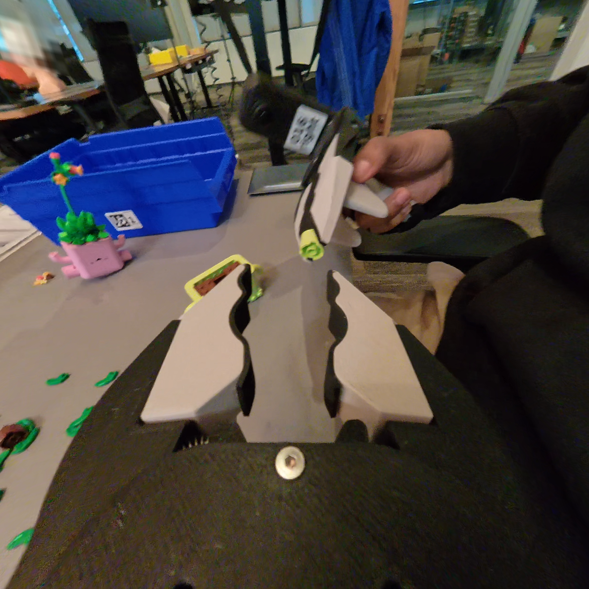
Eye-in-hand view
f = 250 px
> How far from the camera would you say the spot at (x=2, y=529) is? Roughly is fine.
approximately 16 centimetres
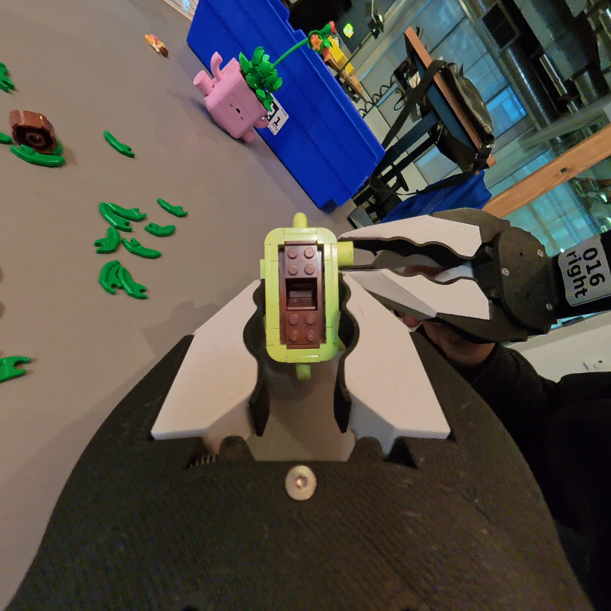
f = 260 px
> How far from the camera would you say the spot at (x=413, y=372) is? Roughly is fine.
approximately 8 centimetres
